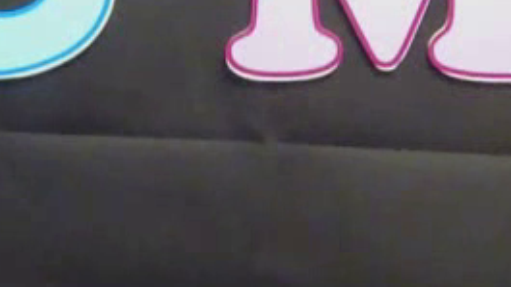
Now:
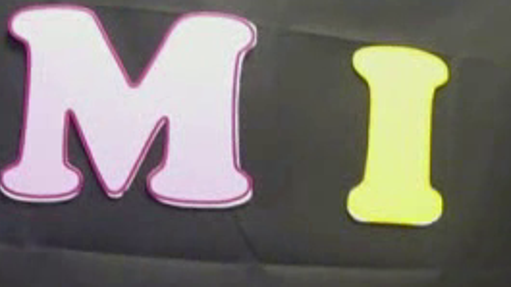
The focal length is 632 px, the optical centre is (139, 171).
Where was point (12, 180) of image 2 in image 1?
[244, 53]
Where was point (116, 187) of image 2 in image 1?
[388, 57]
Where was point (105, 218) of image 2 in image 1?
[370, 102]
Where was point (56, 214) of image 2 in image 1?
[306, 99]
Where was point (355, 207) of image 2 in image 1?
out of view
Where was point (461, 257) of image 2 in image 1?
out of view
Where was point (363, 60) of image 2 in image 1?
out of view
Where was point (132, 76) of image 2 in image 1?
out of view
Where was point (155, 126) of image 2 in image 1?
out of view
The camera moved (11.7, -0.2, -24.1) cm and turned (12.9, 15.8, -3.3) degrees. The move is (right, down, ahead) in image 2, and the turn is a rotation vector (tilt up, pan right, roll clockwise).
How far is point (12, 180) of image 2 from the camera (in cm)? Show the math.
Same point in image 1: (244, 53)
Lens distortion: too large to triangulate
Depth by eye: about 90.1 cm
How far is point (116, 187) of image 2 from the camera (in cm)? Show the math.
Same point in image 1: (388, 57)
Lens distortion: too large to triangulate
Depth by eye: about 91.2 cm
